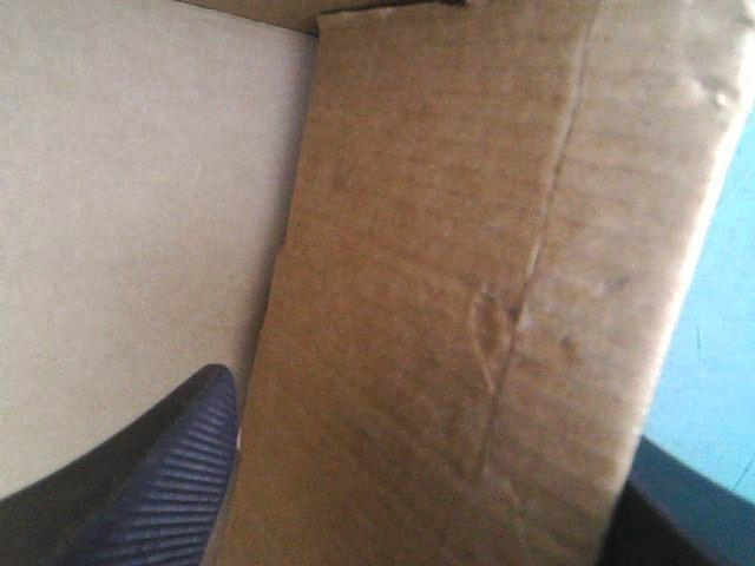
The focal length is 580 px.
right shift needed to reach the teal-green cover at (708, 295)? -> yes
Give the along-axis distance from the fingertip plane to the teal-green cover at (708, 295). Measure in centimetres. A rough figure will do. -> 8
